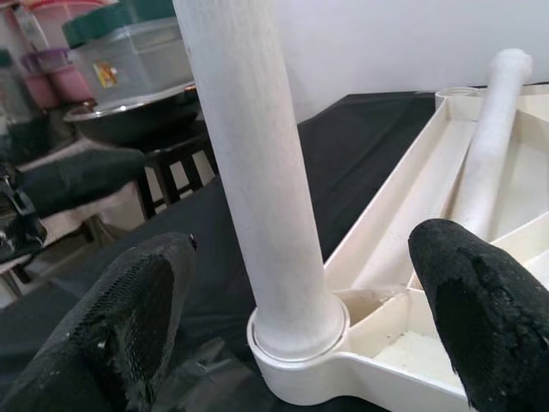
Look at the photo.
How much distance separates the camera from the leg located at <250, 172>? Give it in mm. 153 mm.
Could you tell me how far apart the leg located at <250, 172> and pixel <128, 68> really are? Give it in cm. 82.8 cm.
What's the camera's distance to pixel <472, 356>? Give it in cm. 7.1 cm.
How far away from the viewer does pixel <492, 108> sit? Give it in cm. 36.4 cm.
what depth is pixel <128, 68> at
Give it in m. 0.840 m.
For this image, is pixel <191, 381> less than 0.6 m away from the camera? Yep.
